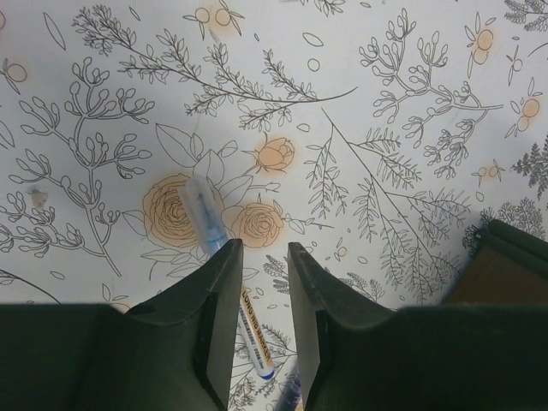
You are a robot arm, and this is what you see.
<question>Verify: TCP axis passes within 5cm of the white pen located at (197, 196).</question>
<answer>Yes</answer>
